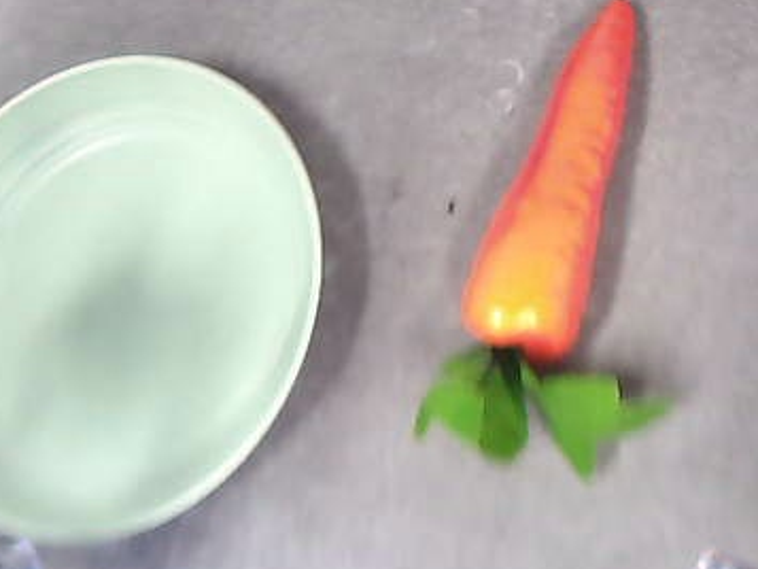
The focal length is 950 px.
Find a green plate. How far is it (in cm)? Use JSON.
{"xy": [107, 285], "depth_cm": 41.3}
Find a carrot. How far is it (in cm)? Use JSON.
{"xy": [525, 296], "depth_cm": 31.9}
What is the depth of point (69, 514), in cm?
39.4
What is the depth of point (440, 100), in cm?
38.2
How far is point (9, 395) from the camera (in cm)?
41.8
